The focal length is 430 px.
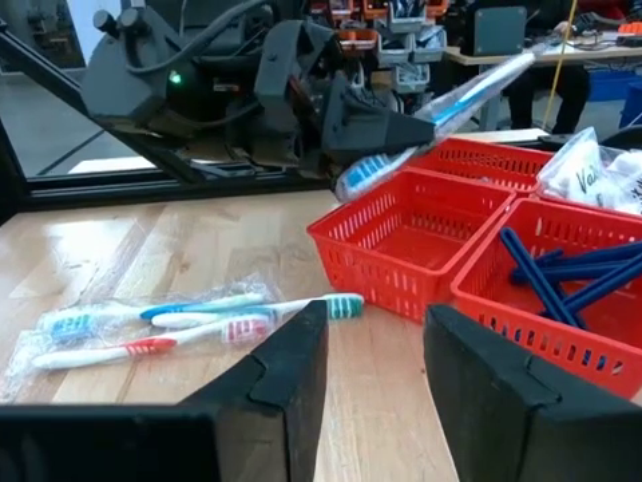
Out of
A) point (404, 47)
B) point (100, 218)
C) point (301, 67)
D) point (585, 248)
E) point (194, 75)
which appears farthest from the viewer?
point (404, 47)

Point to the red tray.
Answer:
[438, 268]

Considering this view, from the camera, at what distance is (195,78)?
0.293 metres

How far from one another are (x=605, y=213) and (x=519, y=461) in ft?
1.067

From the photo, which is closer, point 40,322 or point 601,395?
point 601,395

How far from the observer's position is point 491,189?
1.228 feet

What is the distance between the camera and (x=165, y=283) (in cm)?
37.7

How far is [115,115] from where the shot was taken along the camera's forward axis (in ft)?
0.894

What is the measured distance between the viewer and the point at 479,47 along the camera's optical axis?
72.36 inches

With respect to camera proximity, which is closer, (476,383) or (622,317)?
(476,383)

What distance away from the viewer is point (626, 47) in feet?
6.333

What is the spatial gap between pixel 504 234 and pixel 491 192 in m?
0.085

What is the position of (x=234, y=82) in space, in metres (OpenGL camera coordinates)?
(-0.062, 0.115, -0.314)

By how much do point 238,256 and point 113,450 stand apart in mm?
377

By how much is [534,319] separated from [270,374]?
20.1 cm

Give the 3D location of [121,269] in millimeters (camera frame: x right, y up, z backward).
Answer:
(-183, -26, -399)

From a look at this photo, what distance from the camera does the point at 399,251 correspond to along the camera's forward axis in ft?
1.313

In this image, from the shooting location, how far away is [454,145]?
0.499m
